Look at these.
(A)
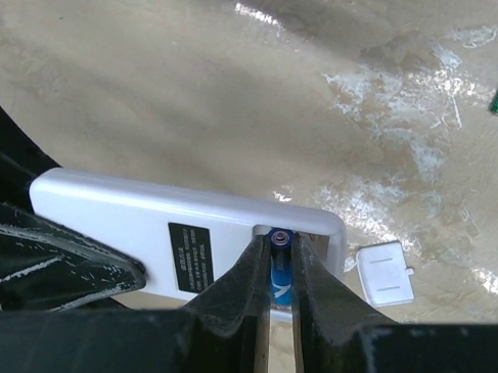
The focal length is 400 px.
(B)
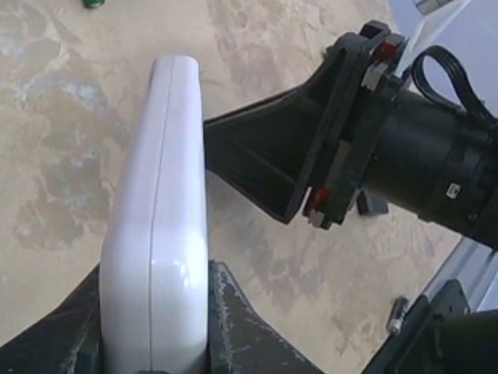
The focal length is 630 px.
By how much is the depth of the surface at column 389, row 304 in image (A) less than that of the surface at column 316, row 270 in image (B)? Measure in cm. 15.6 centimetres
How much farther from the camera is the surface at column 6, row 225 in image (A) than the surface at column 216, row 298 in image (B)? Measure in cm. 5.5 centimetres
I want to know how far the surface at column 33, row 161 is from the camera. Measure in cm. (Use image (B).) 28.0 centimetres
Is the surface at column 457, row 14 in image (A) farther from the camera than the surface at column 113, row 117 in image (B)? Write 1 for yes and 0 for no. 0
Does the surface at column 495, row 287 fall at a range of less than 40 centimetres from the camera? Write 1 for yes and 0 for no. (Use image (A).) 1
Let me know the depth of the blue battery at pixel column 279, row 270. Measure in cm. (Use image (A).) 13.9 centimetres
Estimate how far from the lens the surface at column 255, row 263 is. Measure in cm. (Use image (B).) 39.9 centimetres
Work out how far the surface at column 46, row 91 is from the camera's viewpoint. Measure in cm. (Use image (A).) 39.4 centimetres
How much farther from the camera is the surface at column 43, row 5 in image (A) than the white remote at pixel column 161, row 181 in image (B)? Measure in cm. 26.8 centimetres
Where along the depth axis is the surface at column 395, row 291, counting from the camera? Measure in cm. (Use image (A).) 30.0 centimetres
